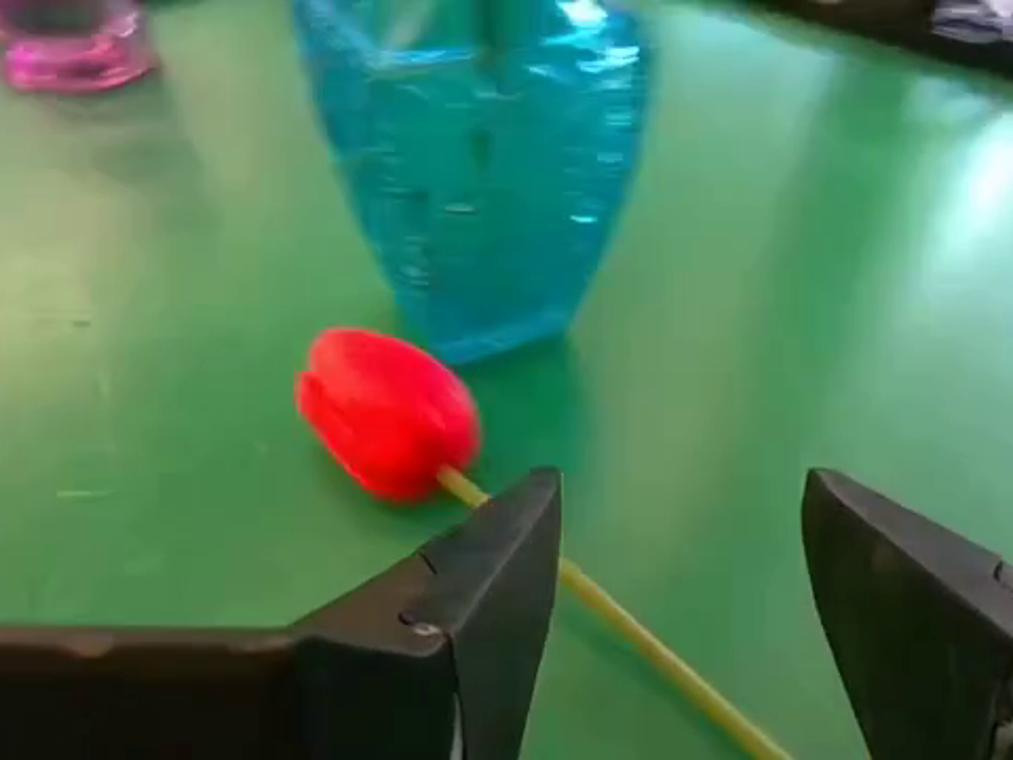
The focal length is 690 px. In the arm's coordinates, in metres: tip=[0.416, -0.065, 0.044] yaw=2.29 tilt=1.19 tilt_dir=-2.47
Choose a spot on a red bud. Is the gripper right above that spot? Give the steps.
Red bud: pixel (389, 412)
Spot straight below the gripper: (612, 680)
Offset right in the image ≈ -0.060 m
Offset up in the image ≈ 0.054 m
Image right, in the arm's axes = (cos(yaw), sin(yaw)) = (cos(2.29), sin(2.29)) = (-0.659, 0.752)
Image up, in the arm's axes = (-sin(yaw), cos(yaw)) = (-0.752, -0.659)
Move = offset right * image right + offset up * image up = -0.060 * (-0.659, 0.752) + 0.054 * (-0.752, -0.659) = (-0.001, -0.081) m
Goal = tip + move = (0.416, -0.065) + (-0.001, -0.081) = (0.415, -0.146) m
Distance to move = sqrt((-0.001)^2 + (-0.081)^2) = 0.081 m
Lined up (within 0.02 m)? 0.081 >= 0.02, so no
